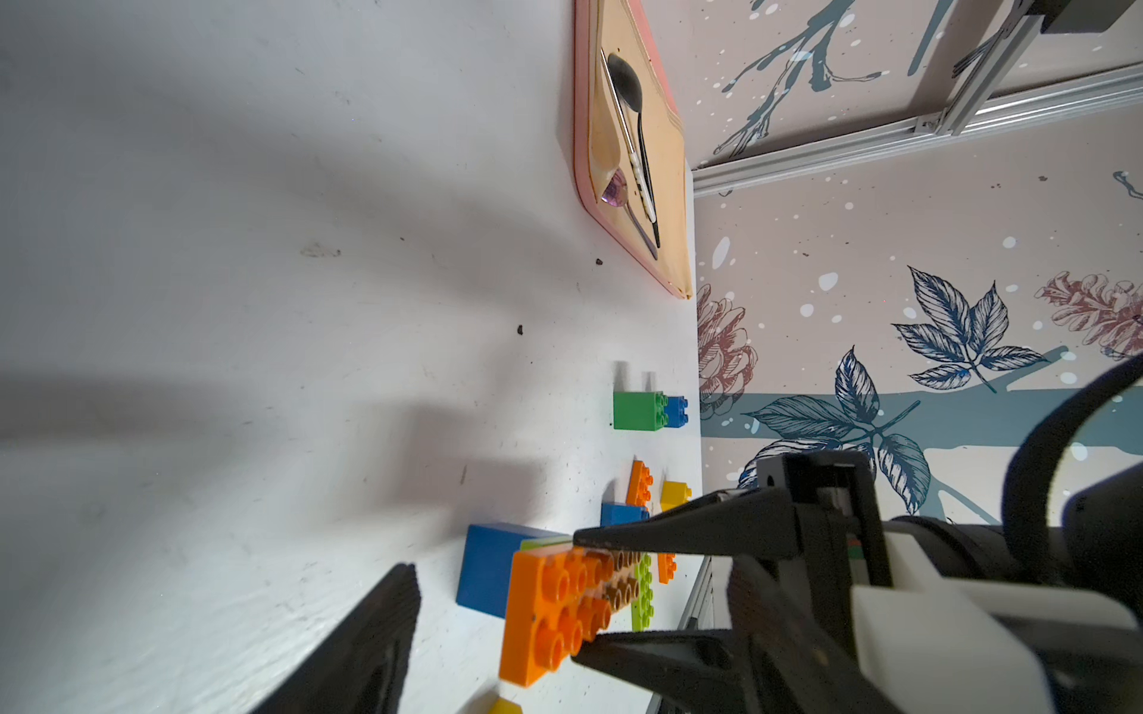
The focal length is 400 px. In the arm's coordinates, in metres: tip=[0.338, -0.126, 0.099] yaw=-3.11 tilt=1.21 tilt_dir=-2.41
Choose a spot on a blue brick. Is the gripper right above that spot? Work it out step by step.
Blue brick: at (494, 541)
Where the gripper would land: (336, 535)
Gap right in the image: about 0.069 m
Gap up in the image: about -0.015 m
Image right, in the arm's axes = (cos(yaw), sin(yaw)) = (cos(-3.11), sin(-3.11)) = (-1.000, -0.032)
Image up, in the arm's axes = (-sin(yaw), cos(yaw)) = (0.032, -1.000)
Move = gap right * image right + gap up * image up = 0.069 * (-1.000, -0.032) + (-0.015) * (0.032, -1.000) = (-0.069, 0.013) m
Target = tip + move = (0.338, -0.126) + (-0.069, 0.013) = (0.269, -0.113) m
Distance to move = sqrt((-0.069)^2 + 0.013^2) = 0.070 m
Lined up (within 0.02 m)? 0.070 >= 0.02, so no
